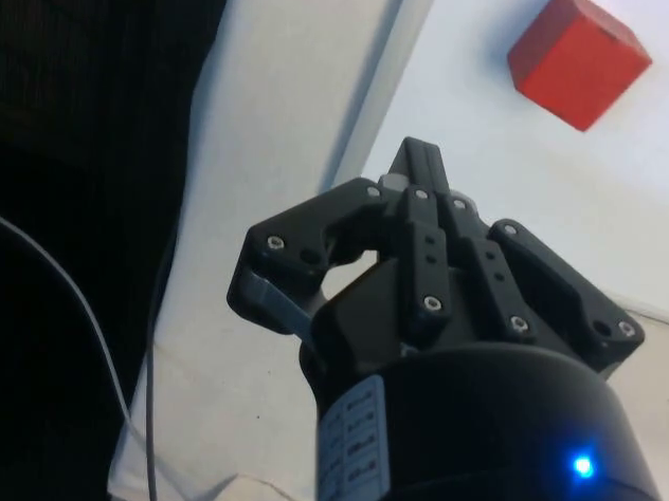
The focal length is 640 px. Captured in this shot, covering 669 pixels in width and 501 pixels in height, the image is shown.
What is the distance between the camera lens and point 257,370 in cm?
60.6

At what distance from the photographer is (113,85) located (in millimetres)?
1256

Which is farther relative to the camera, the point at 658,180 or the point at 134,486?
the point at 134,486

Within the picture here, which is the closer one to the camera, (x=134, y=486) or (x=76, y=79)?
(x=134, y=486)

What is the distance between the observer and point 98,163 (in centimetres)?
135.7

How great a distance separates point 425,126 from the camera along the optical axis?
426mm

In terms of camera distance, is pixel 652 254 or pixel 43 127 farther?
pixel 43 127

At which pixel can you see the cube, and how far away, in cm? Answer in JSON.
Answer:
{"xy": [578, 59], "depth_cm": 33.5}

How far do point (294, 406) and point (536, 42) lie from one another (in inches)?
16.33

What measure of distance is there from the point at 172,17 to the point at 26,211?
57.2 centimetres

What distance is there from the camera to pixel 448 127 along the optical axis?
0.425 metres

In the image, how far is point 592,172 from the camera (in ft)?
1.426

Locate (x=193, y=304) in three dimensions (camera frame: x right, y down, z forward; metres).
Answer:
(-0.123, 0.047, 0.559)

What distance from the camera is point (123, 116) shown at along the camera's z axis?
129.1cm

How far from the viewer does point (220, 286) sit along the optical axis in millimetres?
543

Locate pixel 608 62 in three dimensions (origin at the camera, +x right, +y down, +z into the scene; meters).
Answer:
(0.140, -0.096, 0.333)

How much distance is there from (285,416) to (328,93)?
353 mm

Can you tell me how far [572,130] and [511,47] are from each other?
0.071 meters
